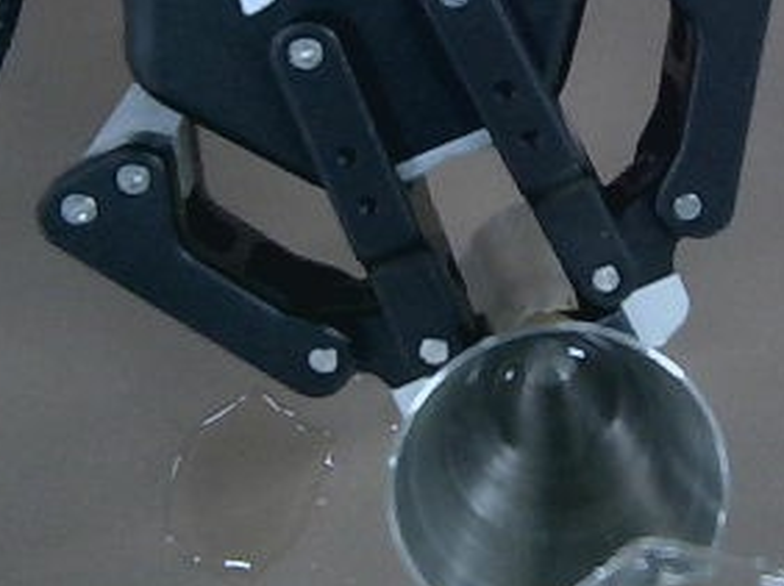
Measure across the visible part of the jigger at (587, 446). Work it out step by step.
Real size: about 4.7 cm
Opposite edges: (393, 538), (700, 393)
Apparent size = sqrt((700 - 393)^2 + (538 - 393)^2) = 340 px
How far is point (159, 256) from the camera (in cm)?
18.9
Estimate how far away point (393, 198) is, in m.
0.19
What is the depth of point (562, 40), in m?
0.19
